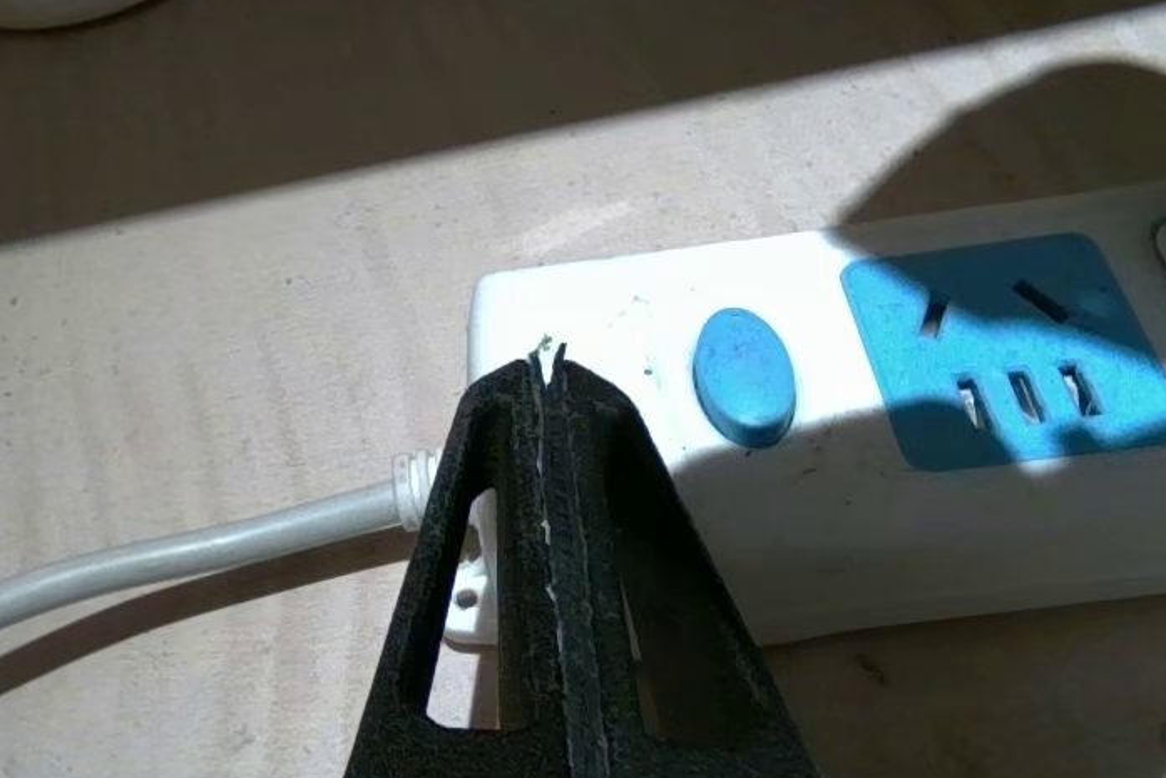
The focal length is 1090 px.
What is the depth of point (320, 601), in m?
0.165
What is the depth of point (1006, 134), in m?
0.194
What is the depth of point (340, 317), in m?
0.193
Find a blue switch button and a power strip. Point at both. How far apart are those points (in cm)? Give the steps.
Blue switch button: at (745, 373), depth ≈ 13.2 cm
Power strip: at (1043, 492), depth ≈ 12.6 cm
Offset in the image plane ≈ 3.6 cm
Depth offset = 13.2 - 12.6 = 0.6 cm
Straight-line distance = √(offset in the image plane² + depth offset²) = √(3.6² + 0.6²) = 3.6 cm
